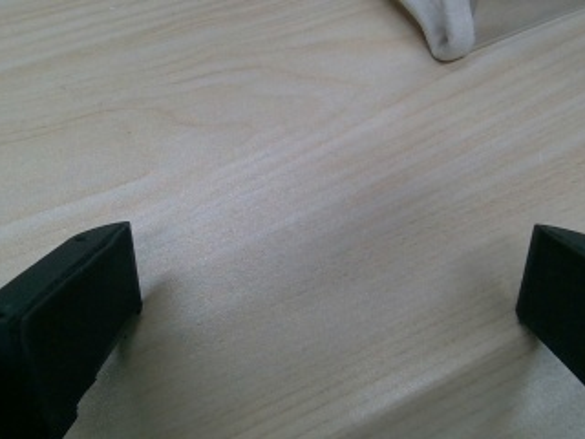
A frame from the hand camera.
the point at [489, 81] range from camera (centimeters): 13
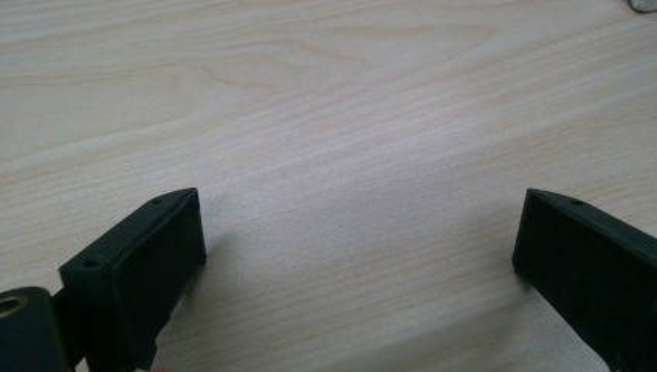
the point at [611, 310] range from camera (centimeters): 6
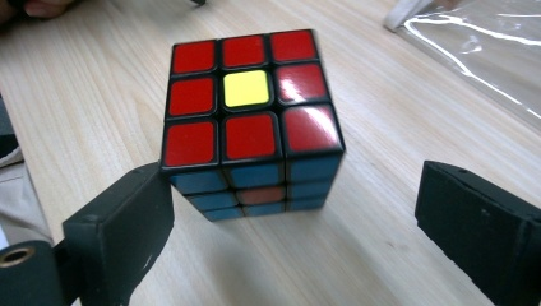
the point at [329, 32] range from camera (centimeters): 19
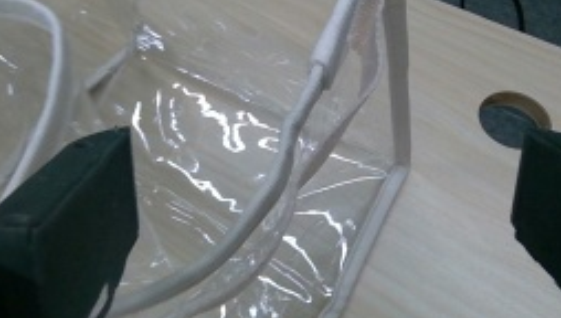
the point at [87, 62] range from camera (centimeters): 39
